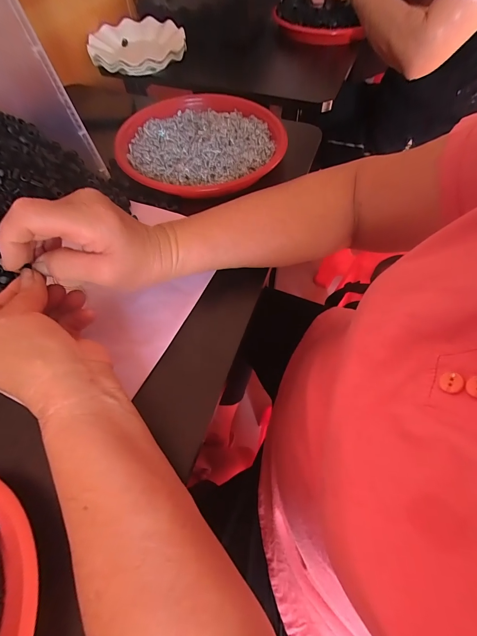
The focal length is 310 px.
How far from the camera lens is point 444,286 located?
0.194 metres

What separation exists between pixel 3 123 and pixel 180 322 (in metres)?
0.332

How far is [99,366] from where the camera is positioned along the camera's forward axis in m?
0.215

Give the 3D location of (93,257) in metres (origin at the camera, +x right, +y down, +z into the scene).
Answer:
(-0.110, -0.045, 0.231)

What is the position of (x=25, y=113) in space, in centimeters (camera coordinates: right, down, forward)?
(-25.8, -24.7, 37.1)

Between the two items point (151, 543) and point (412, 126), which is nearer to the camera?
point (151, 543)

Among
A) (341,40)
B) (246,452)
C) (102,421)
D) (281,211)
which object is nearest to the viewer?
(102,421)

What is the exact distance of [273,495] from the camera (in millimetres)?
356

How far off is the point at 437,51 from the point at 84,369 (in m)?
0.736

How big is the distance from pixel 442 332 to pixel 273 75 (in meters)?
0.755

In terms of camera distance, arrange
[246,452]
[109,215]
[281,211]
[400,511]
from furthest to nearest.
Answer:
[246,452] > [281,211] > [109,215] > [400,511]

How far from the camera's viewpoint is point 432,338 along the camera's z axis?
0.629 ft

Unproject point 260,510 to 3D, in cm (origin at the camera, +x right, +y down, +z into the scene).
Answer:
(2.8, 23.7, 37.8)

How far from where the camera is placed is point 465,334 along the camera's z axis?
0.177 meters

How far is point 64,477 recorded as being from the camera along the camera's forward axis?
6.90 inches

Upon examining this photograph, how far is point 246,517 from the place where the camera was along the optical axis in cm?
39.5

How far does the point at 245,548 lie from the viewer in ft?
1.190

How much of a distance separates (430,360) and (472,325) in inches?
1.20

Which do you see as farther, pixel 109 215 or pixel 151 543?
pixel 109 215

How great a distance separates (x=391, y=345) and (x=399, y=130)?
0.706 metres

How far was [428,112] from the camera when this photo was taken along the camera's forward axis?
2.072 feet

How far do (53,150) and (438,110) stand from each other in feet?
2.355

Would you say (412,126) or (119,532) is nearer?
(119,532)
